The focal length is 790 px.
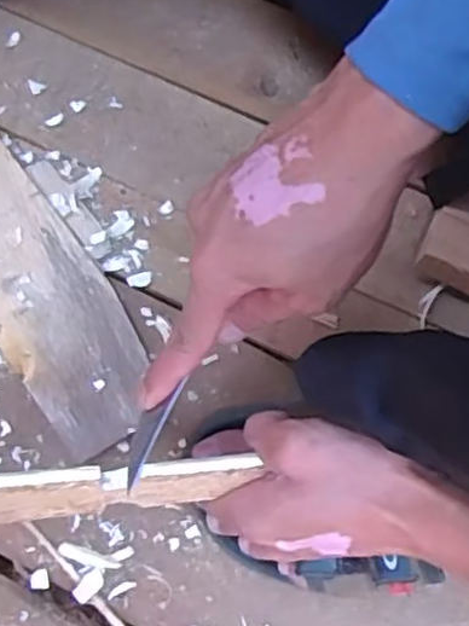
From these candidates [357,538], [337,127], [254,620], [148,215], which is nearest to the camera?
[337,127]

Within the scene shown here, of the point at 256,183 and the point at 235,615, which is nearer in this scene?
the point at 256,183

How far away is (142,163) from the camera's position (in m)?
0.56

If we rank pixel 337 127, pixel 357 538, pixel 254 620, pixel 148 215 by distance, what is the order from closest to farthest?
pixel 337 127, pixel 357 538, pixel 254 620, pixel 148 215

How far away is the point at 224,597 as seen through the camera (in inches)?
19.48

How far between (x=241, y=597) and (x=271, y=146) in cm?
29.5

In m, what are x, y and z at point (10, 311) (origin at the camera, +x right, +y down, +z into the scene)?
(-0.146, -0.001, 0.506)

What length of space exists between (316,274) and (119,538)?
0.818ft

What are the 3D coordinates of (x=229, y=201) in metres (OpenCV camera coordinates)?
(-0.002, -0.049, 0.342)

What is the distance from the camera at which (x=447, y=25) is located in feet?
0.94

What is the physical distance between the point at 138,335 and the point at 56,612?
0.585 ft

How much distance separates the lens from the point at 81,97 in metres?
0.56

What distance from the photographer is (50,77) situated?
56.7 cm

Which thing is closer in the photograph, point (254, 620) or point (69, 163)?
point (254, 620)

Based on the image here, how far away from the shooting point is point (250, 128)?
56.4cm

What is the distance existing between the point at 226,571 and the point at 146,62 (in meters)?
0.36

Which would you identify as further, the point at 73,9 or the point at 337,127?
the point at 73,9

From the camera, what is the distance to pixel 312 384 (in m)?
0.35

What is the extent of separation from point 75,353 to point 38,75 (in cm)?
21.6

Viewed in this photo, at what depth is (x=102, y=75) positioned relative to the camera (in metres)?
0.57

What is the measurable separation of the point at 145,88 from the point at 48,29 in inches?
3.47

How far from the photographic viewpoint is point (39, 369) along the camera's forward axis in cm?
49.8

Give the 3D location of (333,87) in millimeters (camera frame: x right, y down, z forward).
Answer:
(40, -92, 319)
